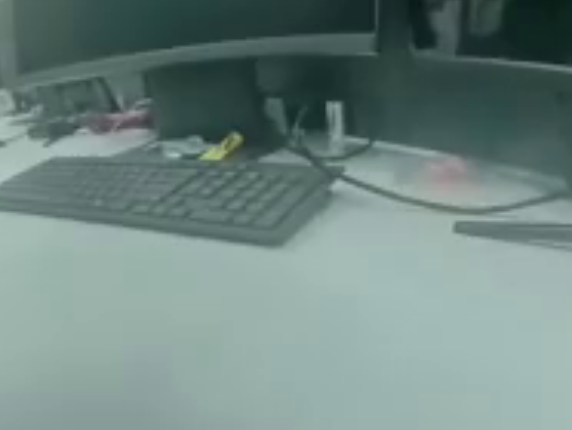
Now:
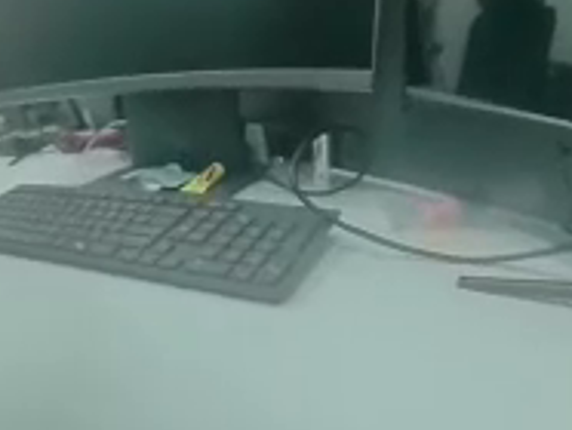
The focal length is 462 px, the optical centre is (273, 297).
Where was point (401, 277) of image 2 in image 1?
[400, 225]
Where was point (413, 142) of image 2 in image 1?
[422, 105]
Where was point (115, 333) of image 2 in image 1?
[124, 272]
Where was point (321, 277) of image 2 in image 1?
[321, 224]
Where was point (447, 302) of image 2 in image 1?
[443, 248]
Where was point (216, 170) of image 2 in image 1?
[235, 139]
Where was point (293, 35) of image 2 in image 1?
[300, 4]
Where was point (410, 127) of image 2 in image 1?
[418, 90]
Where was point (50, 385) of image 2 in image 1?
[61, 312]
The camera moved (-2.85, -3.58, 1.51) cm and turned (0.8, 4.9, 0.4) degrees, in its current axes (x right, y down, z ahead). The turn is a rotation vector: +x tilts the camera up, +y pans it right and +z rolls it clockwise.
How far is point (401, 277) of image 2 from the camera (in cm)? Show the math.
Same point in image 1: (400, 225)
Lens distortion: small
Without the rotation = (400, 225) rotated by (-0.8, -4.9, -0.4) degrees = (358, 232)
Disparity in y = 232 - 277 = -45 px
Pixels from centre = 232 - 297 = -65 px
Depth = (focal length * move down - pixels from centre * move ahead) / disparity = (462 * (-3.58) - (-65) * 1.51) / (-45) = (-1653.96 - (-98.15)) / (-45) = -1555.81 / (-45) = 34.6 cm
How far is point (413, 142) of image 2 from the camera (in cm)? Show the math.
Same point in image 1: (422, 105)
Lens distortion: too large to triangulate
Depth ~ 46.9 cm
